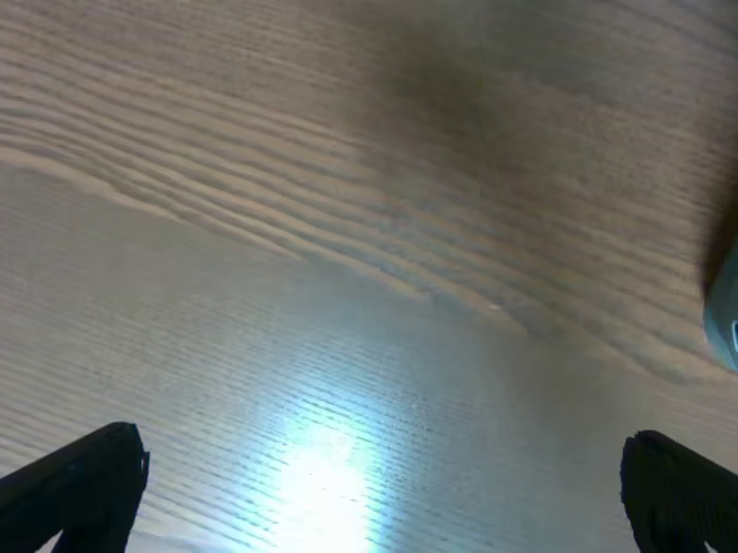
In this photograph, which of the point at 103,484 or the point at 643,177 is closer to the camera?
the point at 103,484

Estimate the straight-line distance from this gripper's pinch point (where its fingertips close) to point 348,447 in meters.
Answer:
0.214

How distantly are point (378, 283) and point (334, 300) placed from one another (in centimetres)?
2.8

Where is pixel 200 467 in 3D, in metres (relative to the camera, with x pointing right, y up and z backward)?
(-0.102, -0.116, -0.303)

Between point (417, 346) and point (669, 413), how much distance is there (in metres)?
0.153

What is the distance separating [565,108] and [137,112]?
25.4cm

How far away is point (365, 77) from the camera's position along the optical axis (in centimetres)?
29.4

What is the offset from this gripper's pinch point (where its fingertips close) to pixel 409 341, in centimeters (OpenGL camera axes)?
(2.2, -0.5, -19.9)

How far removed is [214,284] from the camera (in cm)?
30.1

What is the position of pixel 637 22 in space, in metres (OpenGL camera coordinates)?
(0.156, 0.148, -0.284)

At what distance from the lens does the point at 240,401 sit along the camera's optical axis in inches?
11.86

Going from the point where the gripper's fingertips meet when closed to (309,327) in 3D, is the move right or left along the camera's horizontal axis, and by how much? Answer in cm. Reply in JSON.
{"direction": "left", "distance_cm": 3.7}

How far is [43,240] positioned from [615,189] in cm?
34.3

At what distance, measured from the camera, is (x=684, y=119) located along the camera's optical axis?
282 mm

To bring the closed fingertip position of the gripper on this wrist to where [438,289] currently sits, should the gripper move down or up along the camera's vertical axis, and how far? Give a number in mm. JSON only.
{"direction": "up", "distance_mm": 26}

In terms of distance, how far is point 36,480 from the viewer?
71 mm

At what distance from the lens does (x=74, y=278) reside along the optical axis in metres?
0.306

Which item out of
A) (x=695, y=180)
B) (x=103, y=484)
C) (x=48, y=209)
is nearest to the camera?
(x=103, y=484)

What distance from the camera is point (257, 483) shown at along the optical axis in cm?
30.1

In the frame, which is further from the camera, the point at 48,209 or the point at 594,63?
the point at 48,209

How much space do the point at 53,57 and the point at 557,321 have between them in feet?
1.120

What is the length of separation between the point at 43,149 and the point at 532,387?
32.7cm

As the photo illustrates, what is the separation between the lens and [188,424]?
0.303m

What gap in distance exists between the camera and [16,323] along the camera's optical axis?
30.9 cm

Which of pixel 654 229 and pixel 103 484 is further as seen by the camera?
pixel 654 229

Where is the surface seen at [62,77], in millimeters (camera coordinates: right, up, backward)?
(-185, 120, -305)

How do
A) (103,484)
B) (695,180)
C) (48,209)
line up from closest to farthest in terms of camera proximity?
(103,484) < (695,180) < (48,209)
